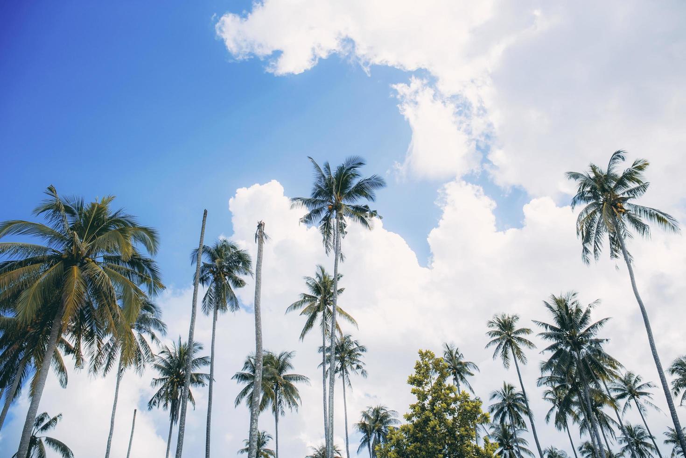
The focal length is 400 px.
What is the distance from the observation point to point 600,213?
23.1m

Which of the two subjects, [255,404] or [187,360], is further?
[187,360]

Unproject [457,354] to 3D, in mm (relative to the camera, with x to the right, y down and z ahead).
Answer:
(12014, 13144, 41812)

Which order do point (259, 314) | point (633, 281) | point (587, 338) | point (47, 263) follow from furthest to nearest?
point (587, 338)
point (633, 281)
point (259, 314)
point (47, 263)

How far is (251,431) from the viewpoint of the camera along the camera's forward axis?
1514cm

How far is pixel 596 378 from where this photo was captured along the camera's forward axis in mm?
29531

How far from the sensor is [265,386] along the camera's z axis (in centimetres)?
3491

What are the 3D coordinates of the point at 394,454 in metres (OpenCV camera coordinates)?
(2.20, 9.67, 17.09)

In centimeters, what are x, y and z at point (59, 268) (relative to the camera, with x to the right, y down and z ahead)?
(-965, 132, 1349)

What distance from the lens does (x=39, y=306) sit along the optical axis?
12.5 meters

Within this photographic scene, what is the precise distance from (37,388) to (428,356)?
15.4 m

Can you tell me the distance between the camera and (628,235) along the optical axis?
74.9 ft

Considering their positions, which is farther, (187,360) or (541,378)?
(541,378)

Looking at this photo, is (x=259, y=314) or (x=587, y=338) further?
(x=587, y=338)

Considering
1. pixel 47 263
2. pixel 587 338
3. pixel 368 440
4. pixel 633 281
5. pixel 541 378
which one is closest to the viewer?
pixel 47 263

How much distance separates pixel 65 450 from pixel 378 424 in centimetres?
2972

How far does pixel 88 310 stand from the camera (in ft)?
49.5

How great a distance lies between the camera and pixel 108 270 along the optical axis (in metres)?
14.3

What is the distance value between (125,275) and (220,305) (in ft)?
41.4

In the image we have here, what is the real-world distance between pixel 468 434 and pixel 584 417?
27208 mm

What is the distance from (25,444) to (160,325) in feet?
60.6

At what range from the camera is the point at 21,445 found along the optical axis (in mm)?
12133

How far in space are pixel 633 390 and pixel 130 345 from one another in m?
48.0
